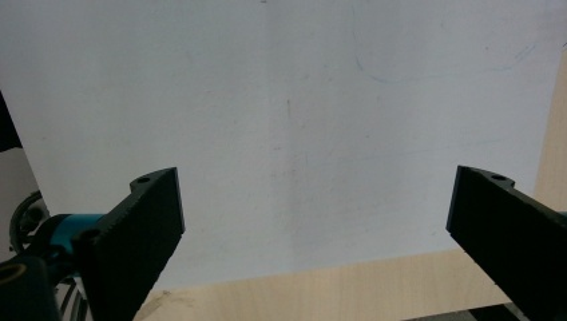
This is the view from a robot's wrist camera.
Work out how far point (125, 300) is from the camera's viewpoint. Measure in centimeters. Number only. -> 6.7
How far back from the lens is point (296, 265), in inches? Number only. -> 12.6
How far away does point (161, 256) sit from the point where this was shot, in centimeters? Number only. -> 8.5
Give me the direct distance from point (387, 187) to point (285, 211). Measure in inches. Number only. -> 4.3
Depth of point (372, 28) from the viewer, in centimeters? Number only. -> 25.4
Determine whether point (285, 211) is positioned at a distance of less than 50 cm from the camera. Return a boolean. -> true
